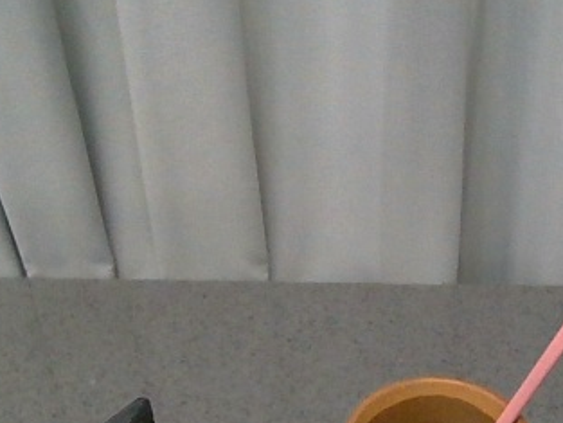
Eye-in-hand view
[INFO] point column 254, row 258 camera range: 65.4 cm.
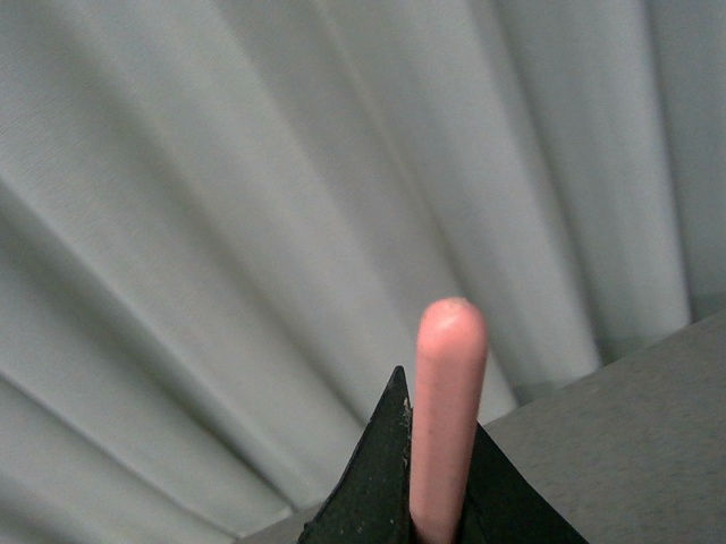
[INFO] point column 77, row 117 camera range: 31.4 cm.
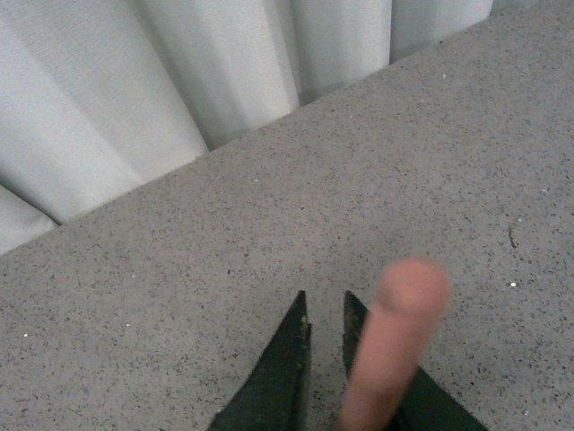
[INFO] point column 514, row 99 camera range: 32.3 cm.
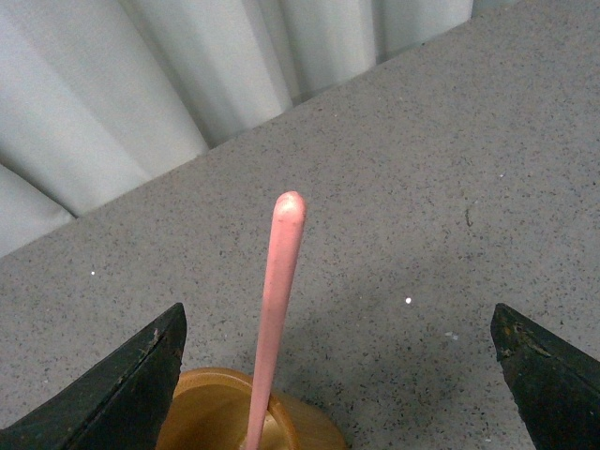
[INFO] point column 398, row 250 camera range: 30.3 cm.
